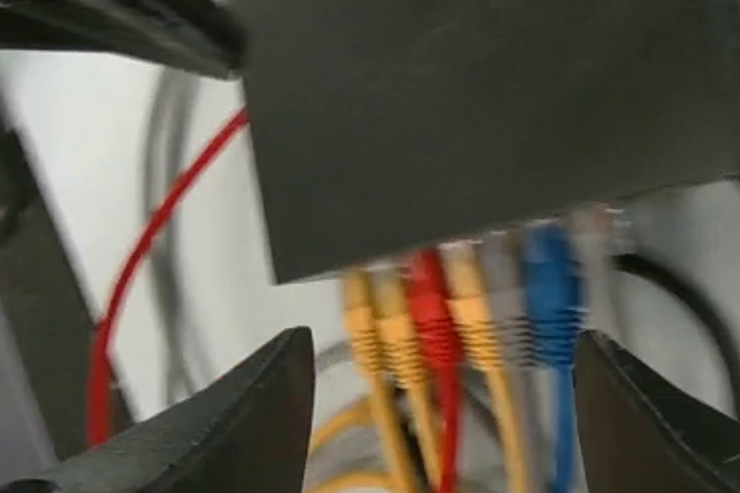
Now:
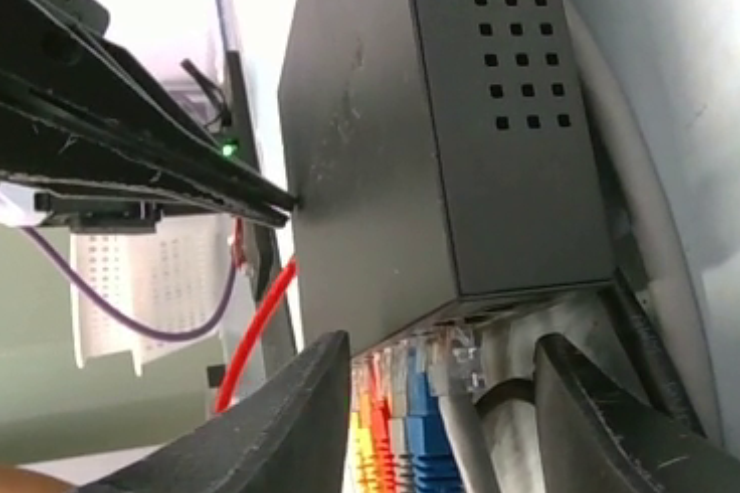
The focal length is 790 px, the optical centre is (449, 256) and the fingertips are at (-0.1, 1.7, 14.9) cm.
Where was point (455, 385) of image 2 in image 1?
[607, 248]
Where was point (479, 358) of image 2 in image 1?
[637, 224]
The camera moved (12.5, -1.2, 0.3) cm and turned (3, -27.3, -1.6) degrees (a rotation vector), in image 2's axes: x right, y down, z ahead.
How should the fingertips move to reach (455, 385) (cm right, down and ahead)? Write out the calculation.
Same point in image 1: (607, 248)
Lens distortion: small
Corrected for the turn = (607, 248) rotated by (-3, 27.3, 1.6) degrees = (1080, 305)
Parallax in x = 1080 - 455 = 625 px
Pixels from centre = 1080 - 449 = 631 px
Depth = (focal length * move right - pixels from centre * move ahead) / parallax = (790 * 12.5 - 631 * 0.3) / 625 = (9875 - 189.3) / 625 = 9685.7 / 625 = 15.5 cm
Right of the camera = (x - centre x) * depth / focal length = (455 - 449) * 15.5 / 790 = 0.1 cm
Down from the camera = (y - centre y) * depth / focal length = (385 - 256) * 15.5 / 790 = 2.5 cm
From the fingertips = (right, down, depth) - fingertips = (0.1, 2.5, 15.5) - (-0.1, 1.7, 14.9) = (0.2, 0.8, 0.6) cm
Would closing now pinch that exact spot? yes
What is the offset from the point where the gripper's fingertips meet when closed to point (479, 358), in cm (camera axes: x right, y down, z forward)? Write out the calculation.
Same point in image 1: (637, 224)
Lens distortion: small
Corrected for the turn = (637, 224) rotated by (-3, 27.3, 1.6) degrees = (1128, 276)
Parallax in x = 1128 - 479 = 649 px
Pixels from centre = 1128 - 449 = 679 px
Depth = (focal length * move right - pixels from centre * move ahead) / parallax = (790 * 12.5 - 679 * 0.3) / 649 = (9875 - 203.7) / 649 = 9671.3 / 649 = 14.9 cm
Right of the camera = (x - centre x) * depth / focal length = (479 - 449) * 14.9 / 790 = 0.6 cm
Down from the camera = (y - centre y) * depth / focal length = (358 - 256) * 14.9 / 790 = 1.9 cm
From the fingertips = (right, down, depth) - fingertips = (0.6, 1.9, 14.9) - (-0.1, 1.7, 14.9) = (0.7, 0.2, 0.0) cm
Would closing now pinch that exact spot? yes
